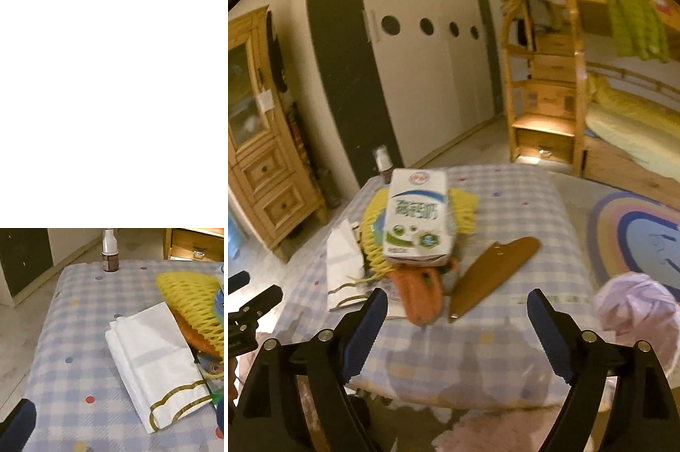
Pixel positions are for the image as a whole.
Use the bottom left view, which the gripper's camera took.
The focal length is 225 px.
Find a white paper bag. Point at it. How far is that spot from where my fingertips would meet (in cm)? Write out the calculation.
Where the fingertips would meet: pixel (125, 398), depth ≈ 13.1 cm
White paper bag: pixel (156, 363), depth ≈ 22.4 cm
Forward = object depth − fingertip depth = 22.4 − 13.1 = 9.3 cm
Right of the fingertips ≈ 3.1 cm
Down from the fingertips ≈ -1.1 cm
Straight-line distance = √(forward² + right² + down²) = √(9.3² + 3.1² + (-1.1)²) = 9.9 cm
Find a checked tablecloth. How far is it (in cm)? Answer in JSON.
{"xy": [90, 378], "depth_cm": 25.3}
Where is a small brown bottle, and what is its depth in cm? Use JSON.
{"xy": [109, 250], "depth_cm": 41.1}
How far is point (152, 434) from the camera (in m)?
0.20
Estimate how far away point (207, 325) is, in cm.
21.9
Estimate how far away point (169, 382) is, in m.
0.22
